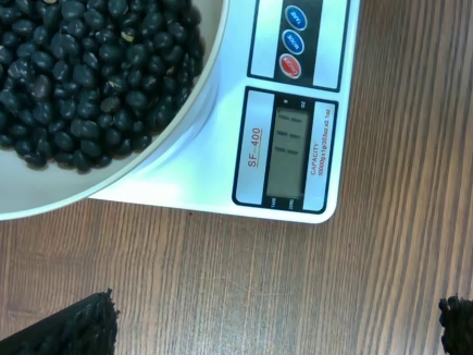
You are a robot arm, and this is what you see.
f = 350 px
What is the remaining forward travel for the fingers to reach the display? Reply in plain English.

0.124 m or so.

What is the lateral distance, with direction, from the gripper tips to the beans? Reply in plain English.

Maybe 0.102 m left.

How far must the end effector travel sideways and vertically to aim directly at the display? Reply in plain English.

Roughly 0.000 m right and 0.005 m up.

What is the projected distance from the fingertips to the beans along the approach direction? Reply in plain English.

Approx. 0.102 m.

